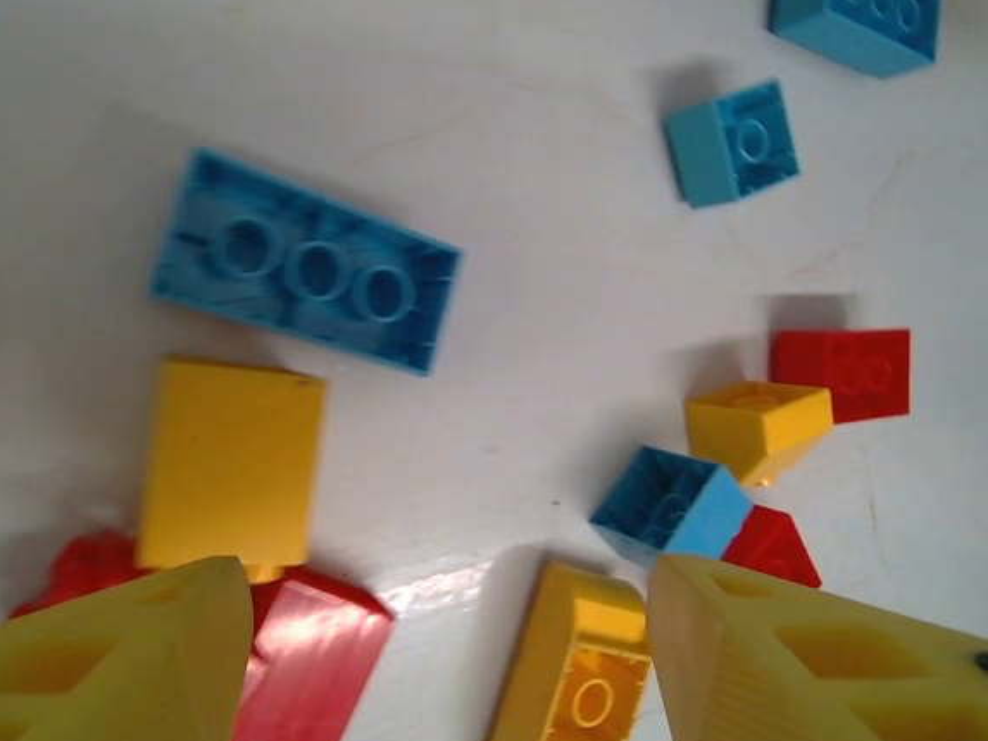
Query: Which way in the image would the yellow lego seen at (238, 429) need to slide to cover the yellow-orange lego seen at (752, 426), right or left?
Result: right
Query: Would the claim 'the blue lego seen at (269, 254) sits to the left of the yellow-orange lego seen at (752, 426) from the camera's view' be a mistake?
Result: no
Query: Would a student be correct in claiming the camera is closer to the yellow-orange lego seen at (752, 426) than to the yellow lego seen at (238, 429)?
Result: no
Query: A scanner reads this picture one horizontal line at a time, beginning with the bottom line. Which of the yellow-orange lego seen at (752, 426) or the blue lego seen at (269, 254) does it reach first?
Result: the yellow-orange lego
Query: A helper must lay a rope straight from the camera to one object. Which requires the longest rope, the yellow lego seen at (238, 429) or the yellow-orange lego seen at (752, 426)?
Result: the yellow-orange lego
